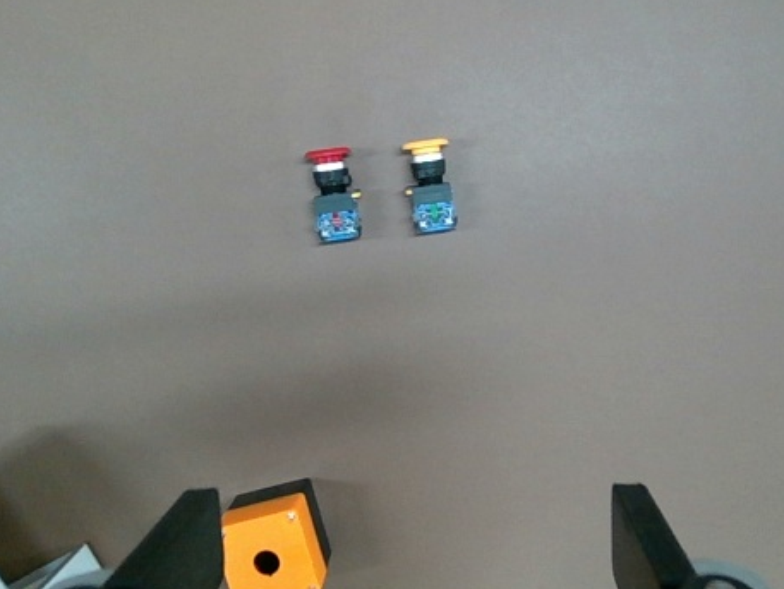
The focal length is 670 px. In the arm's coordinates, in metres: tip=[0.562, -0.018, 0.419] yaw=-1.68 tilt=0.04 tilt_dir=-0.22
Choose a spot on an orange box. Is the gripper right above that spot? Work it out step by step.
Orange box: at (275, 536)
Spot straight below the gripper: (442, 286)
Offset right in the image ~ -0.140 m
Offset up in the image ~ -0.198 m
Image right, in the arm's axes = (cos(yaw), sin(yaw)) = (cos(-1.68), sin(-1.68)) = (-0.109, -0.994)
Image up, in the arm's axes = (-sin(yaw), cos(yaw)) = (0.994, -0.109)
Move = offset right * image right + offset up * image up = -0.140 * (-0.109, -0.994) + (-0.198) * (0.994, -0.109) = (-0.182, 0.161) m
Goal = tip + move = (0.562, -0.018) + (-0.182, 0.161) = (0.380, 0.143) m
Length of the move = sqrt((-0.182)**2 + 0.161**2) = 0.243 m
Lined up (within 0.02 m)? 0.243 >= 0.02, so no
